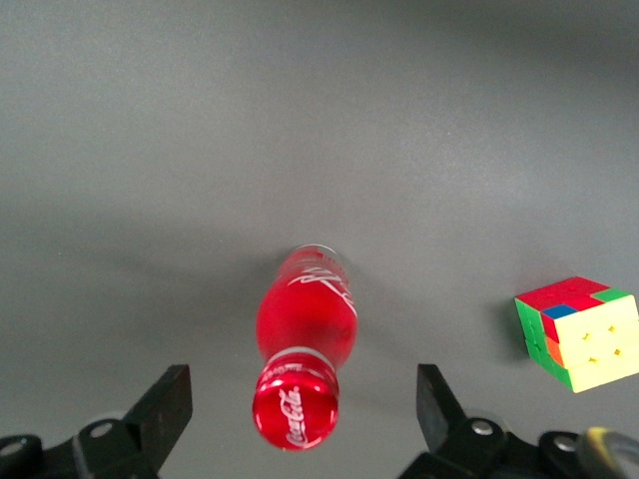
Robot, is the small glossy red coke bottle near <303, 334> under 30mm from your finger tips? yes
